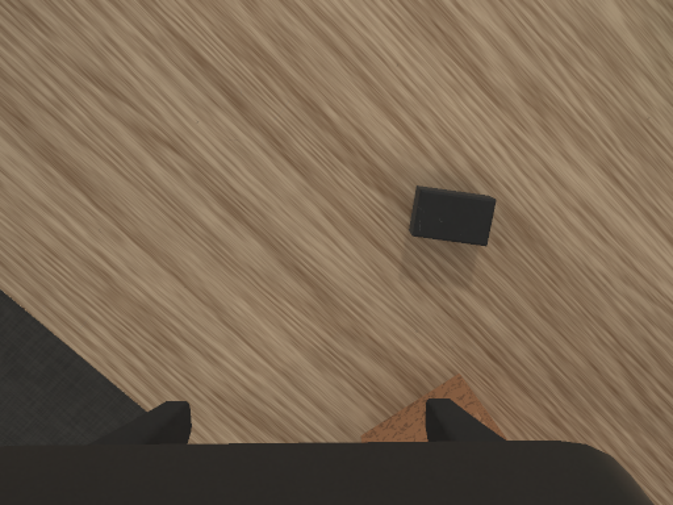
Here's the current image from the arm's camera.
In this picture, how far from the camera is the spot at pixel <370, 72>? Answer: 33.7 centimetres
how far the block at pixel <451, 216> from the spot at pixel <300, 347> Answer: 13.4 centimetres
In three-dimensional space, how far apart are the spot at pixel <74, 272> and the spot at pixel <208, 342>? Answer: 9.8 centimetres
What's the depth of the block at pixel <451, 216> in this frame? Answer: 33.5 centimetres
